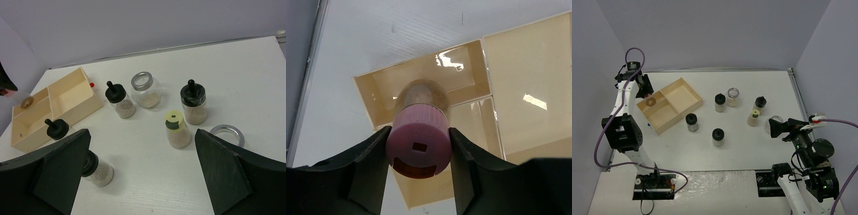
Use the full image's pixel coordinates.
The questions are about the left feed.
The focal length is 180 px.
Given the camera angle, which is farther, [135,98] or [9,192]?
[135,98]

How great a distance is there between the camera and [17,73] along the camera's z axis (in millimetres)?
882

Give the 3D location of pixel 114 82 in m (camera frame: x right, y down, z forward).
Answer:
(-0.113, -0.103, 0.742)

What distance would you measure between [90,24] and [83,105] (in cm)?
38.5

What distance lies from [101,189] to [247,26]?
760 mm

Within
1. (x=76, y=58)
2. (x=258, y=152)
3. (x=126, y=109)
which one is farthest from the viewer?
(x=76, y=58)

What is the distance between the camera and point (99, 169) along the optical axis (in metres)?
0.433

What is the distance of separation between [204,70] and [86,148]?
22.80 inches

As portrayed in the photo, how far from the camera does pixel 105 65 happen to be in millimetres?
847

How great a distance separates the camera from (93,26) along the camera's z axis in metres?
0.777

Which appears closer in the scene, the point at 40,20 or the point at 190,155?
the point at 190,155

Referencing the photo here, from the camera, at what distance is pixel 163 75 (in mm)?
676

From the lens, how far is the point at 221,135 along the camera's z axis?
38.2 centimetres

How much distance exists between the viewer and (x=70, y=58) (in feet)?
3.158

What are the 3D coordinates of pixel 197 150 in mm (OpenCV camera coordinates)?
(45, 35, 140)

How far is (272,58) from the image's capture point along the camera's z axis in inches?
22.45

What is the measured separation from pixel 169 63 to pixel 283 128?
43.1 centimetres

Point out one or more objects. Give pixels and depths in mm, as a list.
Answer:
- silver-rimmed jar (145, 89): 530 mm
- yellow-green-capped jar (177, 130): 419 mm
